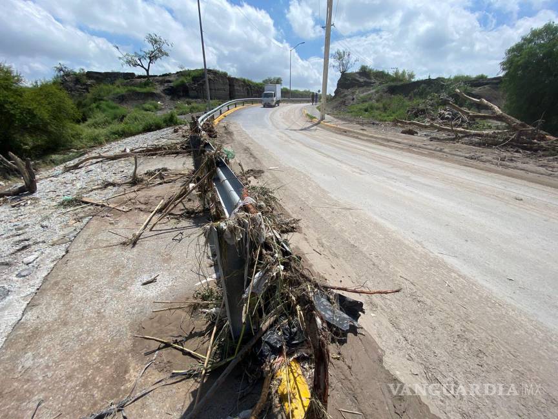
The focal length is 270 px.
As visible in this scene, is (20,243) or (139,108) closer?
(20,243)

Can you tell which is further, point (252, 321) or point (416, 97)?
point (416, 97)

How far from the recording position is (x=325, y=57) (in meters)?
20.8

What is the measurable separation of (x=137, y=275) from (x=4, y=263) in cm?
190

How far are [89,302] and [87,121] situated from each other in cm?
2925

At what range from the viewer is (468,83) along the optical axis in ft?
91.2

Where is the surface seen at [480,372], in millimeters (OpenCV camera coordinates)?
(1538, 1242, 2025)

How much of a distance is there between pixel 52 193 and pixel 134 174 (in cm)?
212

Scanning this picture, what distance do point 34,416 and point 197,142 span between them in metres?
3.54

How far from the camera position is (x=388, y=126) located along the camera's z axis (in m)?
17.2

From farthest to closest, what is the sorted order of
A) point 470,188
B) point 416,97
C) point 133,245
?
1. point 416,97
2. point 470,188
3. point 133,245

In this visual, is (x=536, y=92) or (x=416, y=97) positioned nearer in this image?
(x=536, y=92)

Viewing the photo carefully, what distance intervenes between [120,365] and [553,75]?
17.9 m

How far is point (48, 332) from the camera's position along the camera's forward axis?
7.86ft

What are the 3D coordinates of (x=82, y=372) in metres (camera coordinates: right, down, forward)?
(-1.50, 1.25, 2.03)

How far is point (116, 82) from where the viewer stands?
153 feet

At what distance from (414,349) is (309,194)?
3.69m

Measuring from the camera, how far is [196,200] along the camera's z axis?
5.28 metres

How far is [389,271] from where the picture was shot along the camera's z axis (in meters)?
3.15

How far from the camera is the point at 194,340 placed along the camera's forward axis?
2.31 metres

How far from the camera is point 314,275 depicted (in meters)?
3.08

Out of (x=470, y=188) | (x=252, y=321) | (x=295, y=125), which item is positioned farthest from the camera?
(x=295, y=125)

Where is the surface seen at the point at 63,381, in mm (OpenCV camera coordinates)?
(-1598, 1272, 1973)
